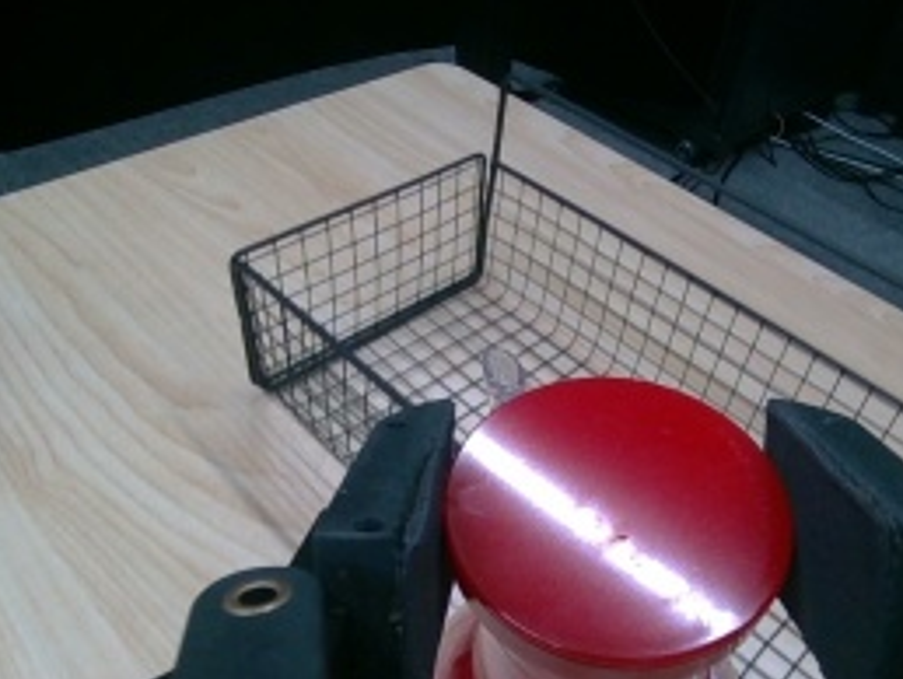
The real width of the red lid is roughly 1.4 inches.
